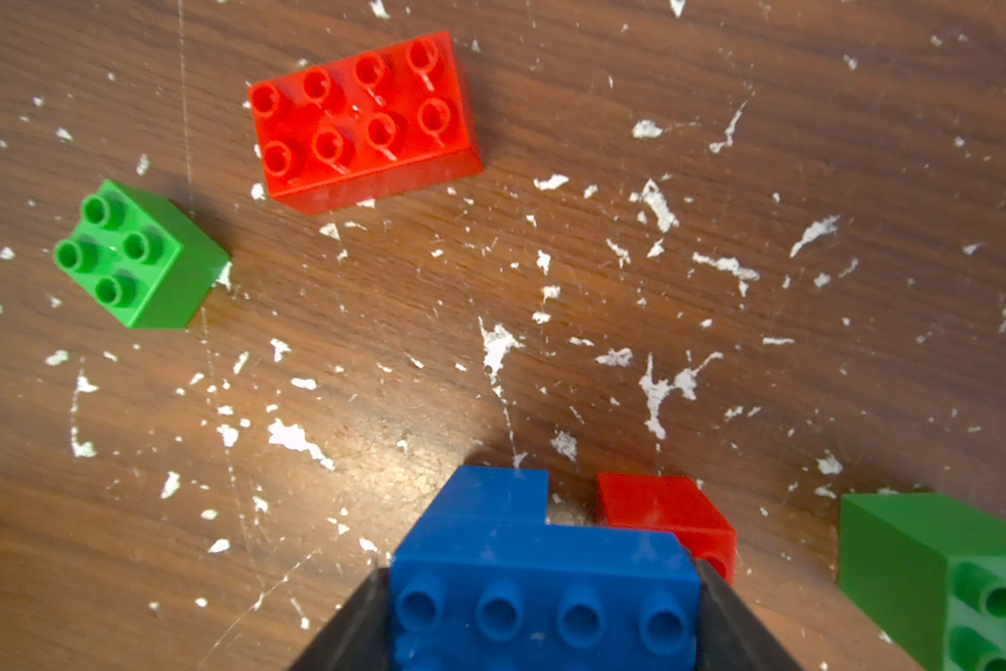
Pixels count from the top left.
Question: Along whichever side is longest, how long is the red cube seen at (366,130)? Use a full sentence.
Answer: Measured along its longest side, the red cube seen at (366,130) is about 6.1 centimeters.

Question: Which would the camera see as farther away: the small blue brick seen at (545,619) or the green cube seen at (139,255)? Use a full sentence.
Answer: Given the small blue brick seen at (545,619) and the green cube seen at (139,255), the farther one from the lens is the green cube.

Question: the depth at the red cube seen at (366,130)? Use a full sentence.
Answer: The picture puts the red cube seen at (366,130) at a depth of 11.3 centimeters.

